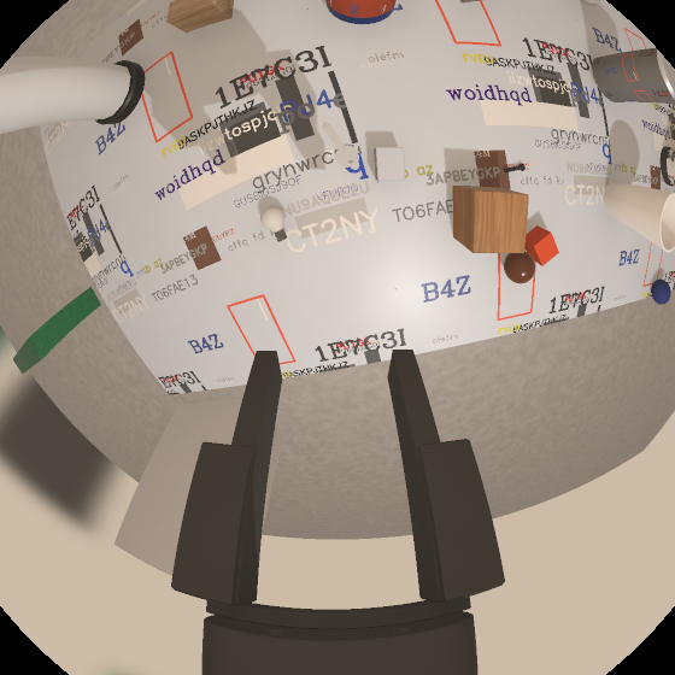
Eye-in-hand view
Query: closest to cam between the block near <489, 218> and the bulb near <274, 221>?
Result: the block
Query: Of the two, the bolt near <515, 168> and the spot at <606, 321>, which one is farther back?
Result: the spot at <606, 321>
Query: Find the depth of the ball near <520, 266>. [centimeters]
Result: about 23.8 centimetres
